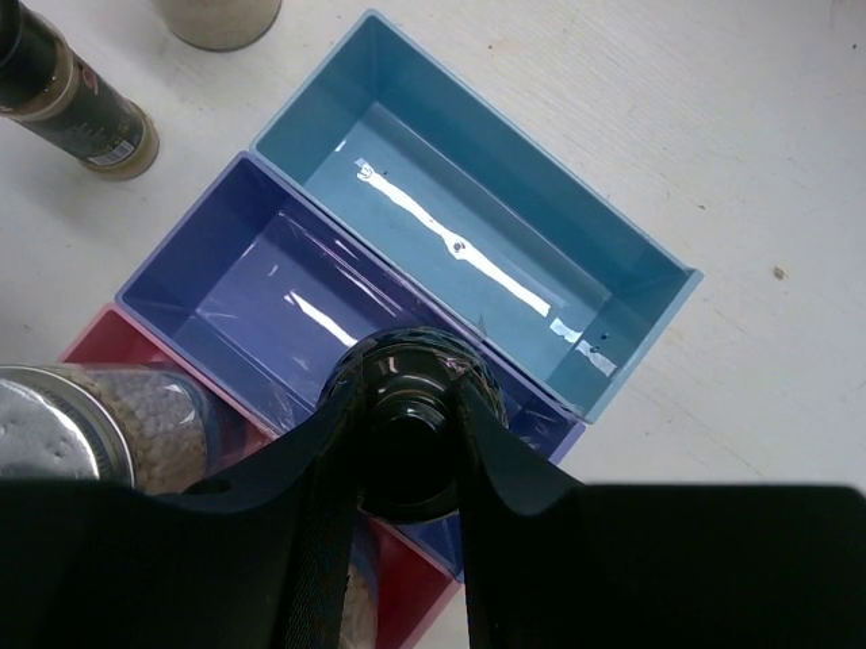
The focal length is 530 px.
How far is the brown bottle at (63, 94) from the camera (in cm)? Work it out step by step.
Real size ≈ 3.4 cm
Edges: (30, 131), (89, 67)
Size in the image = √((89 - 30)² + (131 - 67)²) = 87 px
Distance from the camera = focal length · real size / size in the image = 530 · 3.4 / 87 = 20.7 cm
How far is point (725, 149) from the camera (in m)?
0.287
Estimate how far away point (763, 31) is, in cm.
29.1
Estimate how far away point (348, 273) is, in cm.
26.6
